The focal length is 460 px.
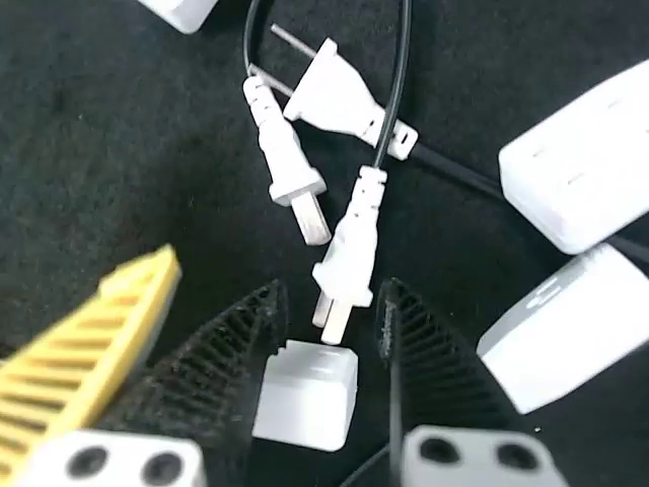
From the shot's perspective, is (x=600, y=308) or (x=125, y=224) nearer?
(x=600, y=308)

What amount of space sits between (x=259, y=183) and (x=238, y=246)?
2.3cm

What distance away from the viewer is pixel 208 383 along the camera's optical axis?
9.2cm

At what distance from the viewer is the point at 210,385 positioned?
0.092m

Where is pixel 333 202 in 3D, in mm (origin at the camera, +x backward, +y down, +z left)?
(-148, -11, -5)

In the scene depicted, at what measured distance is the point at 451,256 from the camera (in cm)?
14.7

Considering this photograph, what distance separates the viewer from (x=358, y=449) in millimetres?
163

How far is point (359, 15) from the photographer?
13.8 cm

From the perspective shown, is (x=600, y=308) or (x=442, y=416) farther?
(x=600, y=308)

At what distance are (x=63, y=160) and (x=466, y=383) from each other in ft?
0.477

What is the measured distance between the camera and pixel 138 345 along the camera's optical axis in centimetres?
9.1

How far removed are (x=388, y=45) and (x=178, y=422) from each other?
4.55 inches

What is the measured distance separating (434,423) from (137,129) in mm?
128

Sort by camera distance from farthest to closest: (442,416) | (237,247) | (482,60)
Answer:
(237,247) → (482,60) → (442,416)

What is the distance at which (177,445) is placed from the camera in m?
0.074

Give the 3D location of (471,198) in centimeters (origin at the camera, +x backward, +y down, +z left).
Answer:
(-14.3, -1.2, -4.7)

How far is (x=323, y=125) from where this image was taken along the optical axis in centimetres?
13.5

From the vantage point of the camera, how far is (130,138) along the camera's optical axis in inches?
6.06

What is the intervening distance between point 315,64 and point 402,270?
68 millimetres

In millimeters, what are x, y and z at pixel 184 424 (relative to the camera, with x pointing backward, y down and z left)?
(-82, 33, 24)

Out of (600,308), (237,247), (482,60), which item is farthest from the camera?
(237,247)

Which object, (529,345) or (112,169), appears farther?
(112,169)

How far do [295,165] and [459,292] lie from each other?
0.067m
